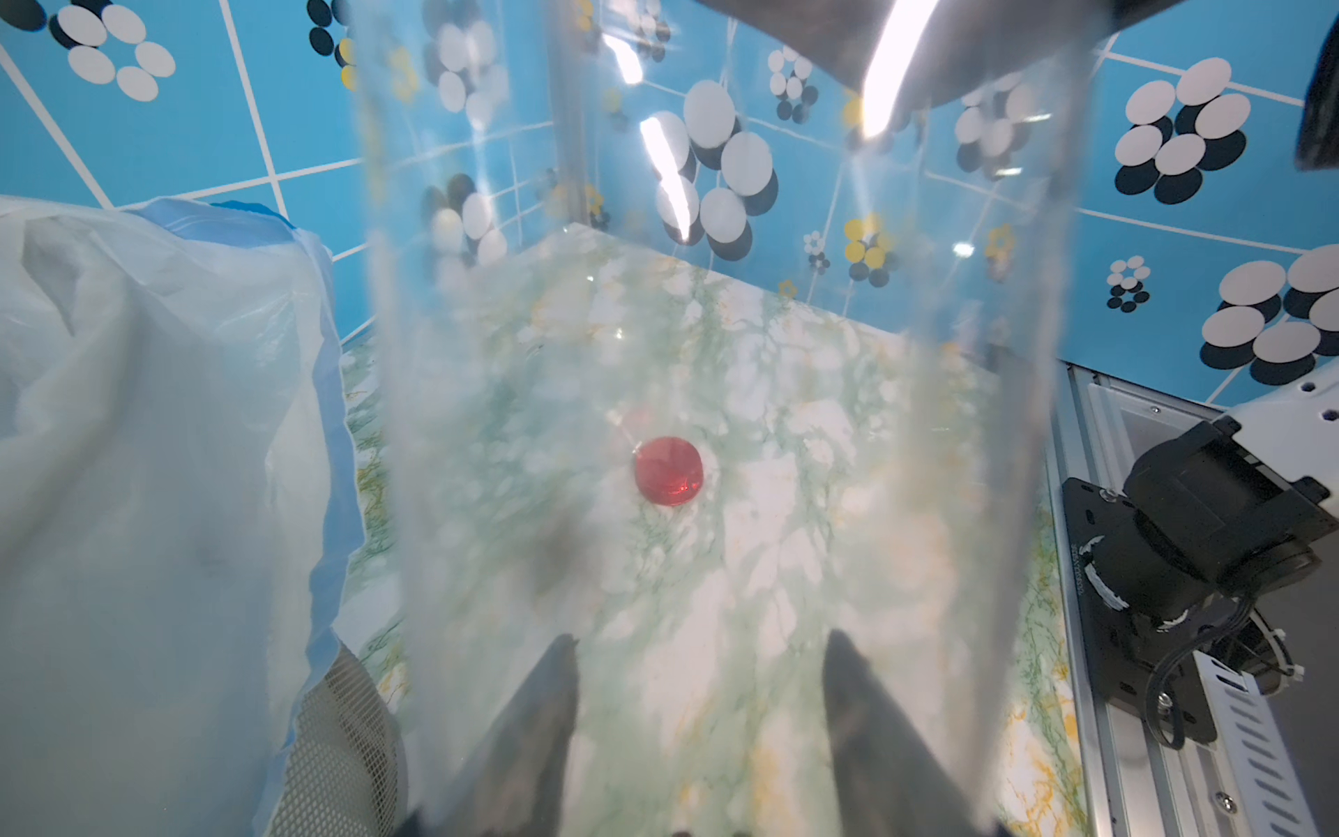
Q: What does the loose red lid measure across?
A: approx. 6.4 cm
